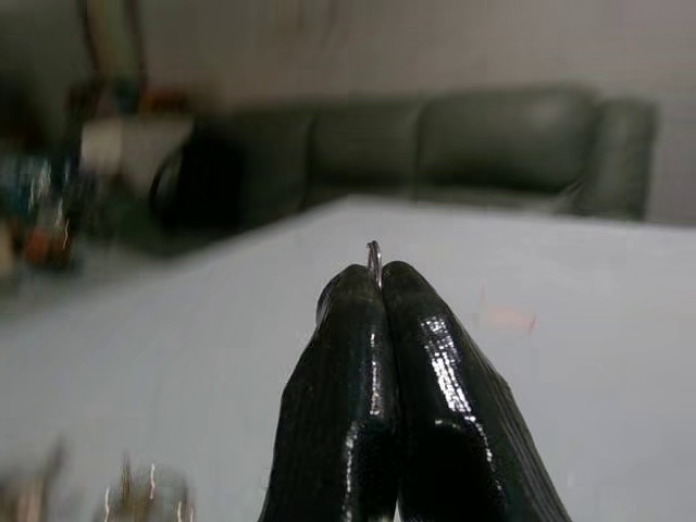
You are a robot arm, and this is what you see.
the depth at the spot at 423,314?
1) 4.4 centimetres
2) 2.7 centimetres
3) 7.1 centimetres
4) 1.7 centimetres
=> 3) 7.1 centimetres
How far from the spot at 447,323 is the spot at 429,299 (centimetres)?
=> 0.7 centimetres.
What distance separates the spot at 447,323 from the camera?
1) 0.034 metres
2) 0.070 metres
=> 2) 0.070 metres
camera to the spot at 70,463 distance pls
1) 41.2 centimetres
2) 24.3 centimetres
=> 2) 24.3 centimetres
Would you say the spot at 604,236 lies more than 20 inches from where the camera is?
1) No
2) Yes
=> 2) Yes
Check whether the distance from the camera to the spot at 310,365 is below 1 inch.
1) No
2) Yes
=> 1) No
